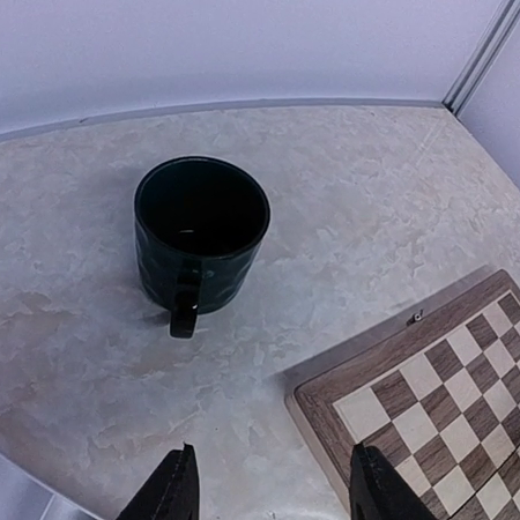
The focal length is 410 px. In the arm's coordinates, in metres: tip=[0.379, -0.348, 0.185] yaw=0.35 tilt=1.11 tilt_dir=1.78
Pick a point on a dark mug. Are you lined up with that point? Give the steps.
Dark mug: pixel (201, 210)
Going straight down, the gripper lands at: (199, 500)
Error right in the picture ≈ -0.017 m
Error up in the picture ≈ 0.203 m
Picture right, in the arm's axes = (cos(yaw), sin(yaw)) = (cos(0.35), sin(0.35)) = (0.939, 0.343)
Picture up, in the arm's axes = (-sin(yaw), cos(yaw)) = (-0.343, 0.939)
Move = error right · picture right + error up · picture up = -0.017 · (0.939, 0.343) + 0.203 · (-0.343, 0.939) = (-0.086, 0.185) m
Goal = tip + move = (0.379, -0.348) + (-0.086, 0.185) = (0.293, -0.163) m
Distance to move = √((-0.086)² + 0.185²) = 0.204 m
Lined up (within 0.02 m)? 0.204 ≥ 0.02, so no
